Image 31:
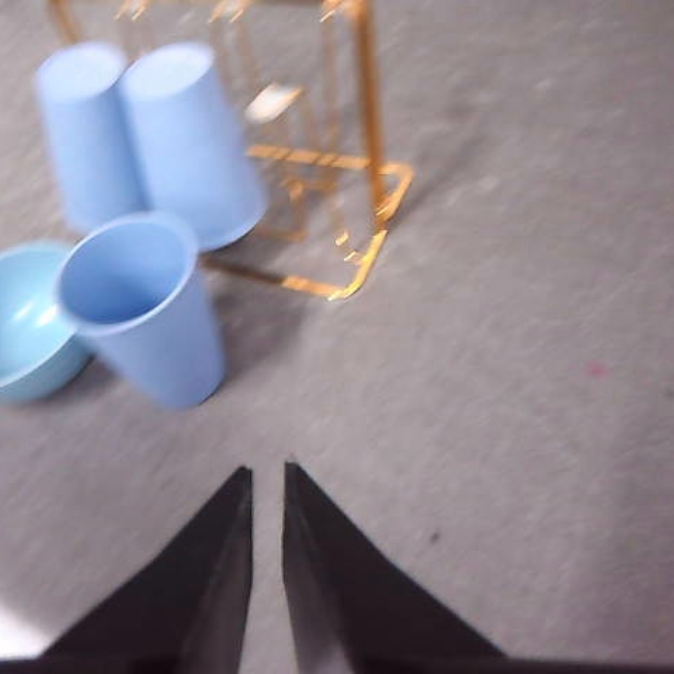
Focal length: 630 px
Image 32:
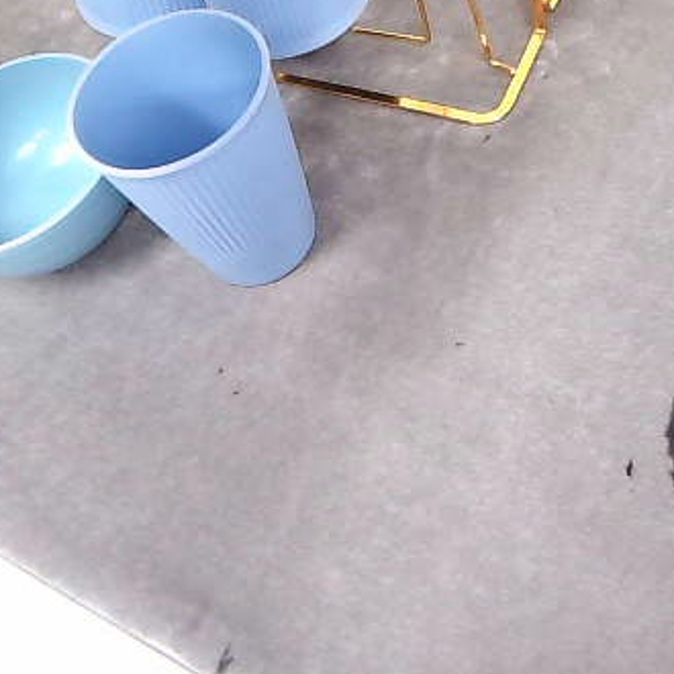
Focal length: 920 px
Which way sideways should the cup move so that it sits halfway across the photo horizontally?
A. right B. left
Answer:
A
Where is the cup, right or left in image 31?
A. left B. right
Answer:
A
